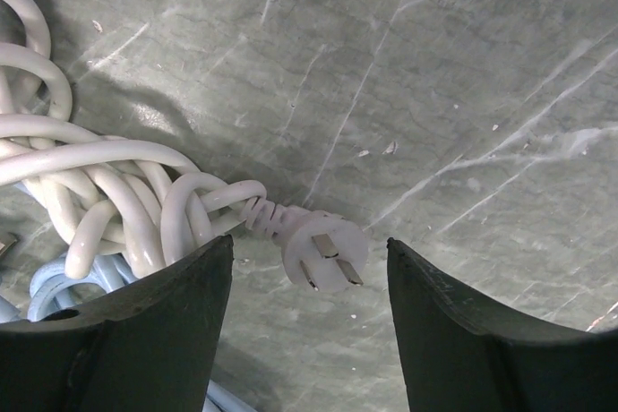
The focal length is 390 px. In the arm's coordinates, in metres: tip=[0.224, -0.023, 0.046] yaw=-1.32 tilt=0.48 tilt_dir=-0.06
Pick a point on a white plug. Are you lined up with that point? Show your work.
White plug: pixel (322, 247)
Spot straight below the gripper: (308, 243)
Offset right in the image ≈ 0.005 m
Offset up in the image ≈ 0.000 m
Image right, in the arm's axes = (cos(yaw), sin(yaw)) = (cos(-1.32), sin(-1.32)) = (0.248, -0.969)
Image up, in the arm's axes = (-sin(yaw), cos(yaw)) = (0.969, 0.248)
Move = offset right × image right + offset up × image up = 0.005 × (0.248, -0.969) + 0.000 × (0.969, 0.248) = (0.001, -0.005) m
New position = tip + move = (0.224, -0.023) + (0.001, -0.005) = (0.225, -0.028) m
Distance to move = √(0.001² + (-0.005)²) = 0.005 m
Lined up (within 0.02 m)? 0.005 < 0.02, so yes
